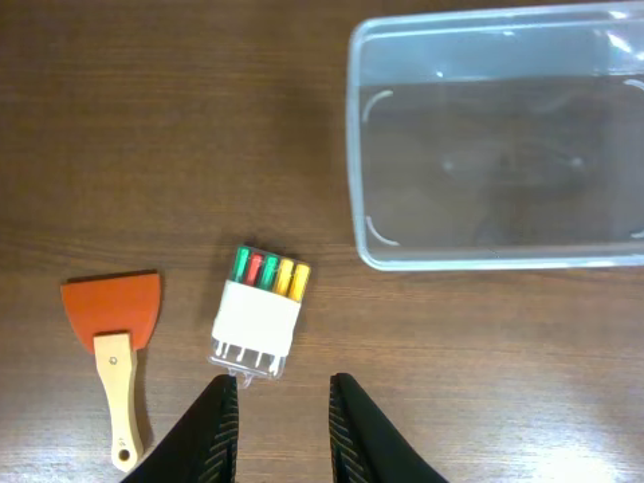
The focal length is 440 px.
what depth is the point at x=585, y=318 at 421 mm.
Guess how far the point at x=98, y=103 is from the lens. 415 mm.
How far back from the lens is the point at x=297, y=94? 421 mm.
What is the depth value of the point at x=14, y=450? 402 mm.
How far does the camera sit from the point at x=103, y=314? 400 mm.
Distance between the point at x=152, y=424 and the point at x=103, y=314 please 116 mm.
From the viewpoint of this shot, is the point at x=152, y=424 under 200 mm away? No.
